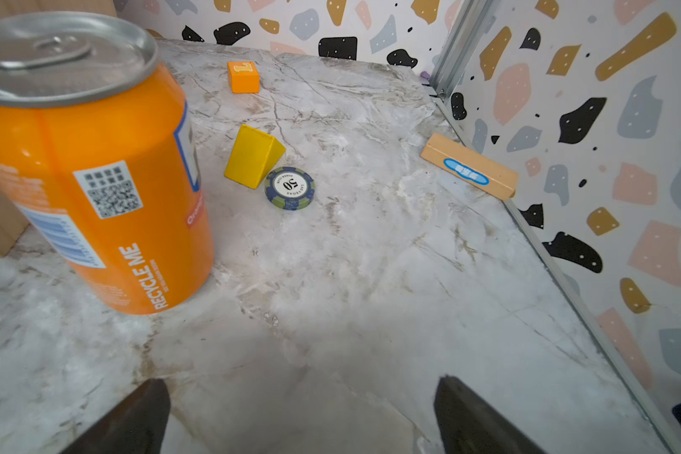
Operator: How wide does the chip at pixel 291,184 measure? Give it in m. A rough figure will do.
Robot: Approximately 0.04 metres.
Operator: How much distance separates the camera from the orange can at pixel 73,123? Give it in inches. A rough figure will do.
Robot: I'd estimate 3 inches.
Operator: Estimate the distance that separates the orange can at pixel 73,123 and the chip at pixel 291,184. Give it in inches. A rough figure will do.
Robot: approx 6 inches
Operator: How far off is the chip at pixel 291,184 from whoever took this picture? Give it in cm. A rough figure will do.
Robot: Roughly 23 centimetres from the viewpoint.
